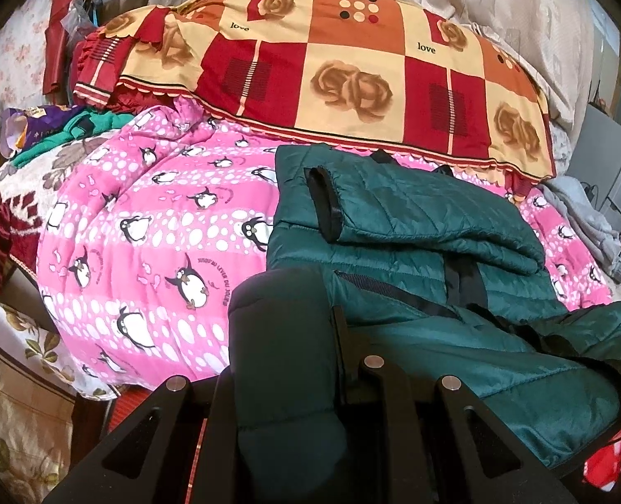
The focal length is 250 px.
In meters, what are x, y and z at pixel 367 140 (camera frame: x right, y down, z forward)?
(0.137, -0.270, 0.565)

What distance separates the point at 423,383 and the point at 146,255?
11.59 inches

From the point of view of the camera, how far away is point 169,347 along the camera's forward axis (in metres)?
0.223

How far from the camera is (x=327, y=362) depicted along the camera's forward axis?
8.1 centimetres

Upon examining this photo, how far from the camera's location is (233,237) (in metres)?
0.273

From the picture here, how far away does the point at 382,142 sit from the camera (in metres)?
0.565

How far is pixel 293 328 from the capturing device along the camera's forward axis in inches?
3.61

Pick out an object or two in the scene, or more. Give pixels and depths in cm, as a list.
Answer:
- green puffer jacket (430, 248): 26.8 cm
- black-cuffed sleeve (326, 202): 25.1 cm
- pink penguin blanket (149, 240): 26.7 cm

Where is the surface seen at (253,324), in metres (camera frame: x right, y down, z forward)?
(-0.022, 0.028, 0.094)

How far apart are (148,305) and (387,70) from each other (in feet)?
2.291

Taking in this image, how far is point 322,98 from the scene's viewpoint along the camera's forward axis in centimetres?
54.0

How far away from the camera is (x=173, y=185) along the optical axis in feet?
1.163

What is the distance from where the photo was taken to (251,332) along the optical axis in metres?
0.090

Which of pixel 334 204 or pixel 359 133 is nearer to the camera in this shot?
pixel 334 204

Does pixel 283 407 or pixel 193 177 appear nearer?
pixel 283 407

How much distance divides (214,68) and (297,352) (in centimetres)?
65.7

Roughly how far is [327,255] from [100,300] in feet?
0.882

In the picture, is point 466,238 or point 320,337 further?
point 466,238
